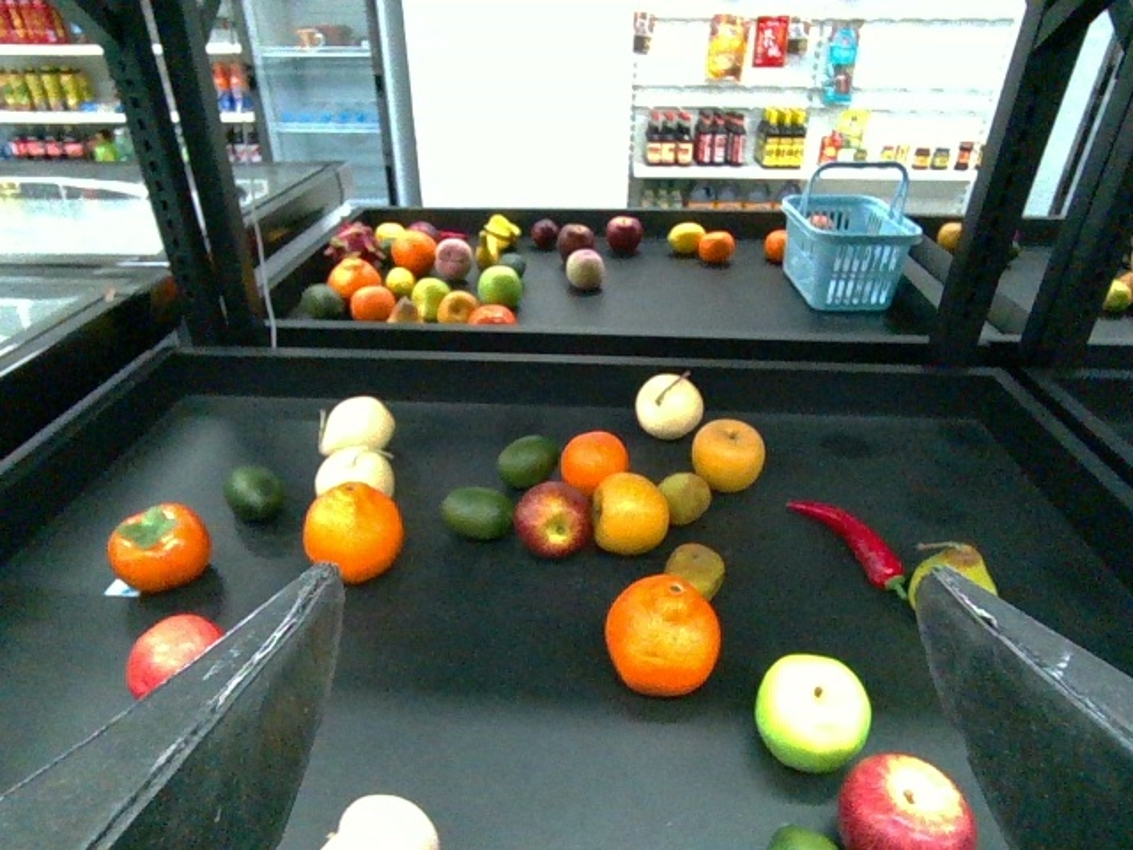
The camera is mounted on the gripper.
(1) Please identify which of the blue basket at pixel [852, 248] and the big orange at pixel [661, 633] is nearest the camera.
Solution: The big orange.
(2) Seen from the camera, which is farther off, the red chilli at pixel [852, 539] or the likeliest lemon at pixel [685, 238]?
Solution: The likeliest lemon.
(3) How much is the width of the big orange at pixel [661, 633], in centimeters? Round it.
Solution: Around 10 cm.
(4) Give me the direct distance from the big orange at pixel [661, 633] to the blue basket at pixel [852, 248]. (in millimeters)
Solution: Around 1088 mm.
